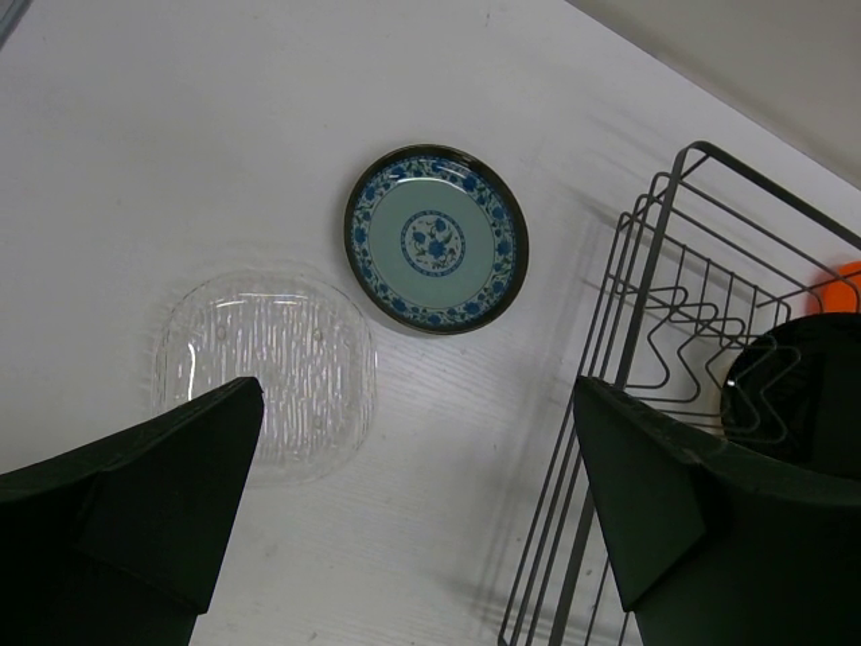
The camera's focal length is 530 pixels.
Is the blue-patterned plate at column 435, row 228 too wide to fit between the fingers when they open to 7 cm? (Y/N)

Y

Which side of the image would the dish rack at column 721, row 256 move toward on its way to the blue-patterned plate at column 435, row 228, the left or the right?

Left

